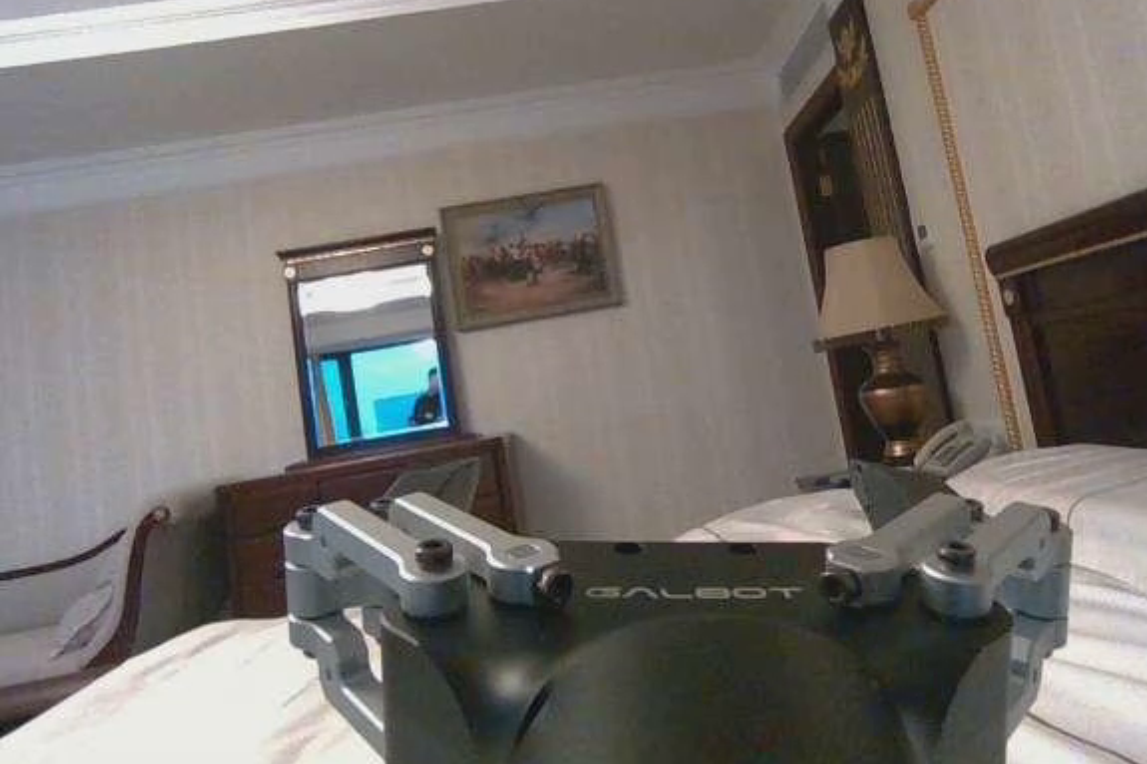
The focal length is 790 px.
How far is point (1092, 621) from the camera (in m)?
0.667
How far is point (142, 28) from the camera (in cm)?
273.9
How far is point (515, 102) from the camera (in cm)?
382.5
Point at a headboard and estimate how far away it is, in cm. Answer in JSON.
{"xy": [1142, 298], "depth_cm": 158.2}
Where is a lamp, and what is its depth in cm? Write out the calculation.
Position in the image: (874, 298)
Opposite edges: (869, 414), (889, 236)
Apparent span = sqrt((889 - 869)^2 + (414 - 236)^2) = 179 px
True span: about 57.3 cm
Distance = focal length * true span / apparent span = 790 * 57.3 / 179 = 252.9 cm
